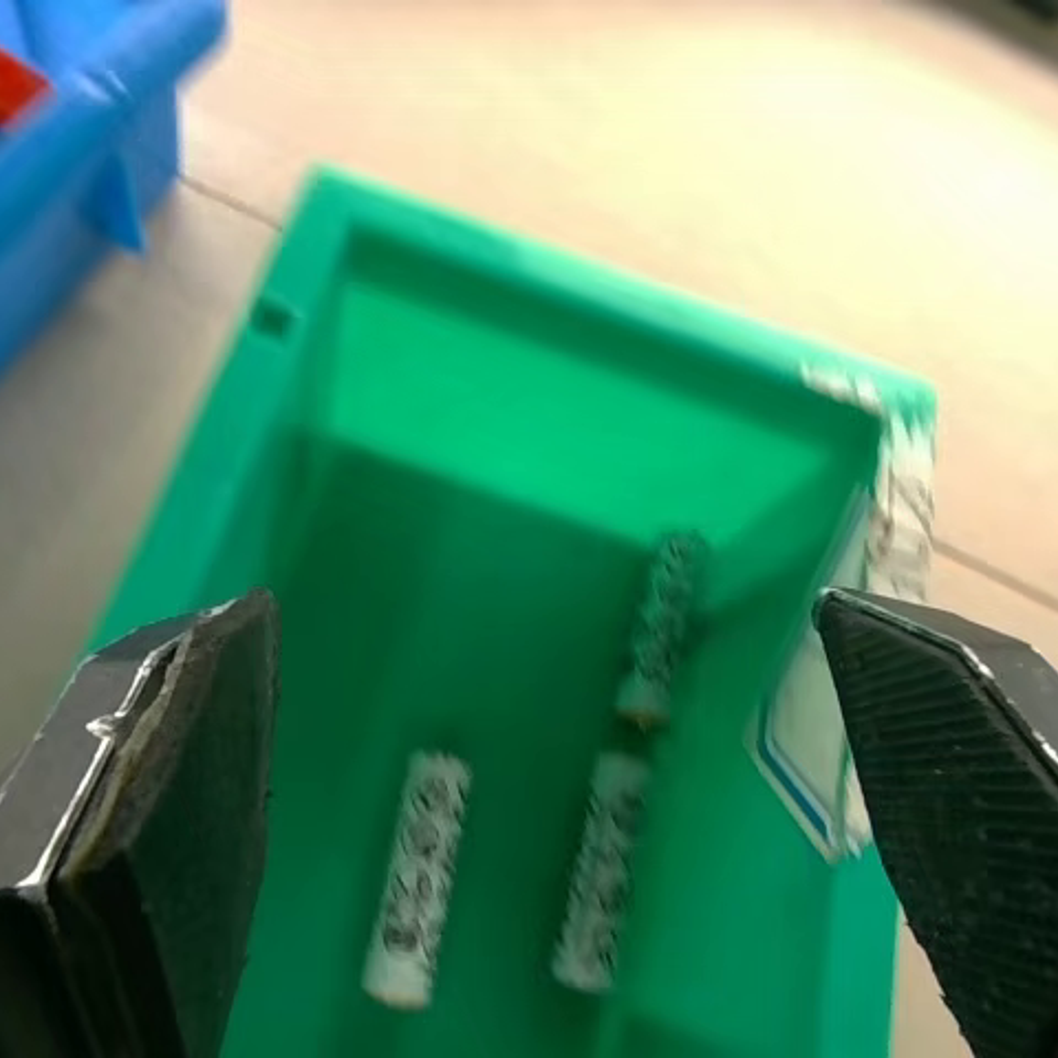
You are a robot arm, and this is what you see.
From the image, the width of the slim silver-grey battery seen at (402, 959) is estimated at 1.2 cm.
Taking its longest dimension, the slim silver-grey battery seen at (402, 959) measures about 4.8 cm.
